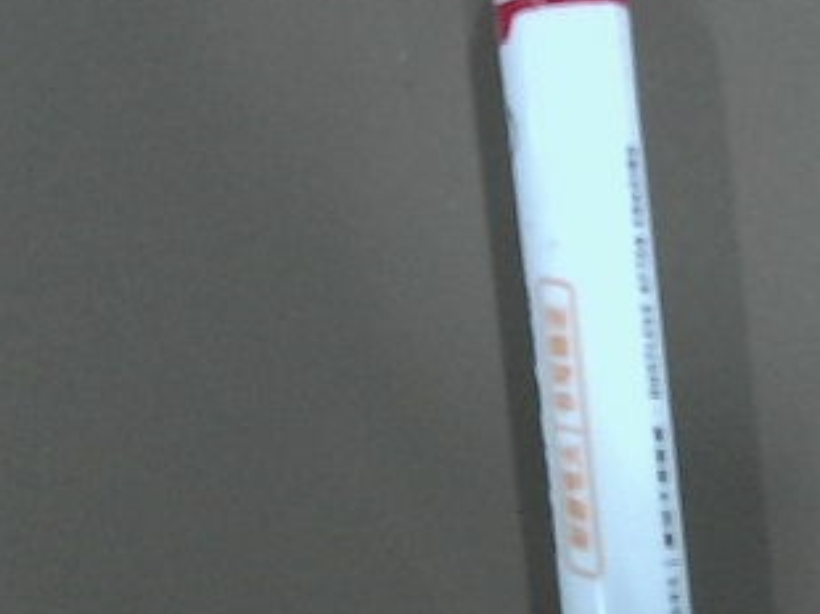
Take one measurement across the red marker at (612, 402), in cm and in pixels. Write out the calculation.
Actual size ≈ 1.5 cm
Edges: (539, 410), (668, 397)
Size in pixels = √((668 − 539)² + (410 − 397)²) = 130 px
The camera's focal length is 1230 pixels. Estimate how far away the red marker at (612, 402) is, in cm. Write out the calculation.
Distance from the camera = focal length × actual size / size in pixels = 1230 × 1.5 / 130 = 14.2 cm
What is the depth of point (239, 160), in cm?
15.2
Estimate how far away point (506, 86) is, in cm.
14.0
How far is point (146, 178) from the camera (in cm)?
15.2
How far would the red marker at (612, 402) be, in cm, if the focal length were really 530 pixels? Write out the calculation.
Distance from the camera = focal length × actual size / size in pixels = 530 × 1.5 / 130 = 6.1 cm
